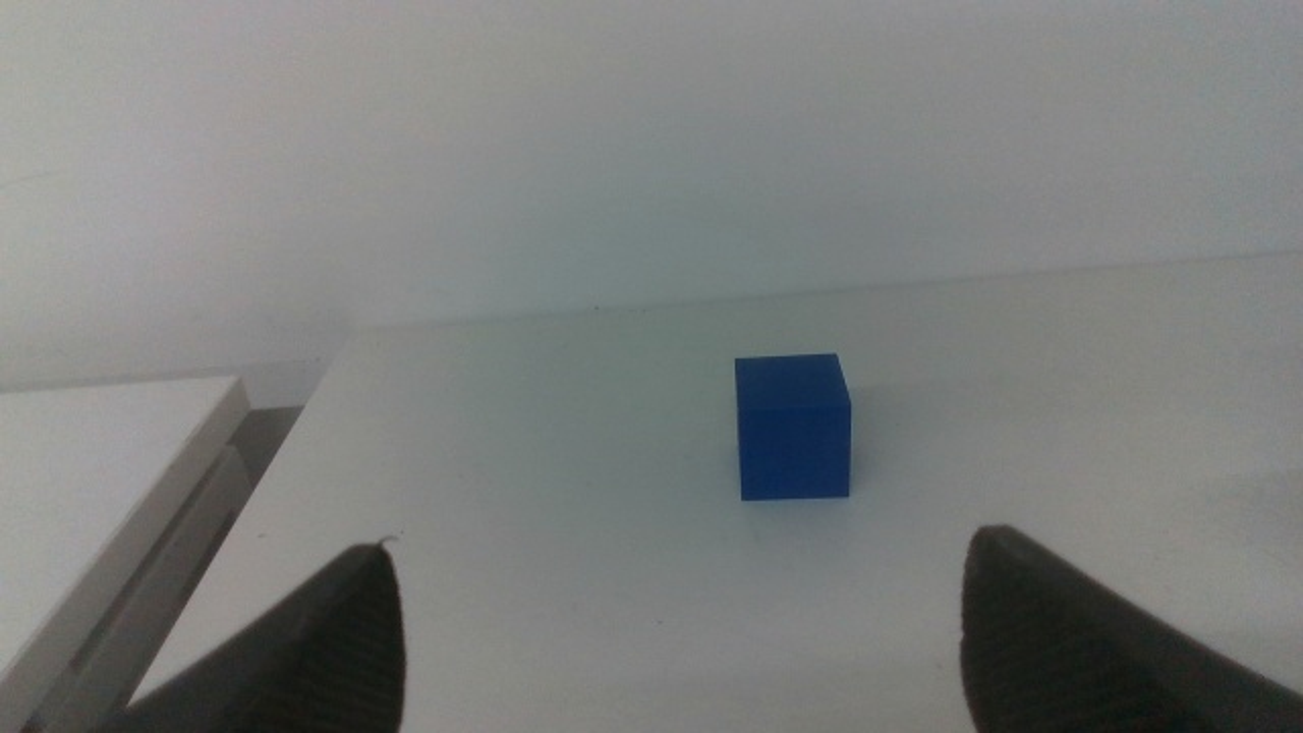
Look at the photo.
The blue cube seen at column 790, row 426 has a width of 4.9 cm.
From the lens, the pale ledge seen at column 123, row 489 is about 49.2 cm away.
